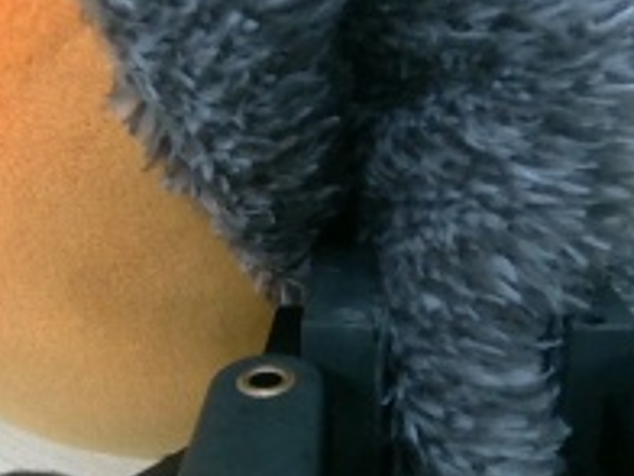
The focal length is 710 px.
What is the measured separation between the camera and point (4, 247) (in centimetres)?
9.3

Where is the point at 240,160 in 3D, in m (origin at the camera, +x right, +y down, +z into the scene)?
(-0.008, -0.009, 0.079)

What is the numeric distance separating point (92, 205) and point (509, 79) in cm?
5.3

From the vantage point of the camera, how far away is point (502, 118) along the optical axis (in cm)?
7.3

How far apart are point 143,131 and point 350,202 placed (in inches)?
1.03

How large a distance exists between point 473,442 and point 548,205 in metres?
0.026

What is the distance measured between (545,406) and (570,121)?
0.031m

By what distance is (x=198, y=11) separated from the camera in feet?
0.224

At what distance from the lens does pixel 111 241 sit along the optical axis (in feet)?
0.301

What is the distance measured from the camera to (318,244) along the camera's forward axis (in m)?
0.090

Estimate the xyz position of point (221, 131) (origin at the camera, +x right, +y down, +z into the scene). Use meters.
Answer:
(-0.010, -0.012, 0.077)

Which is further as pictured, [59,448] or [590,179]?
[59,448]

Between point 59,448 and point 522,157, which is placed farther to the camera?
point 59,448

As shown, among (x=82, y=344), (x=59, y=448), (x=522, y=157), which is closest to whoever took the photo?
(x=522, y=157)

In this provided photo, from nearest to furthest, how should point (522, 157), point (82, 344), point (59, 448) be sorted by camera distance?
point (522, 157)
point (82, 344)
point (59, 448)

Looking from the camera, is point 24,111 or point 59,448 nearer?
point 24,111

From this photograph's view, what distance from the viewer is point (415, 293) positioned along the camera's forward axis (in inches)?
3.03

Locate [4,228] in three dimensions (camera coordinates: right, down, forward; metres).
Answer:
(-0.039, -0.001, 0.092)

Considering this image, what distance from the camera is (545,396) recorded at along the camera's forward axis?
75 millimetres

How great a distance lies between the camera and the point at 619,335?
0.073 m

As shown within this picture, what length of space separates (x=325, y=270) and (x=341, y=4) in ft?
0.100

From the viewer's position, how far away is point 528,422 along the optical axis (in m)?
0.074

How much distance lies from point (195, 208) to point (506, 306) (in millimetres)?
40
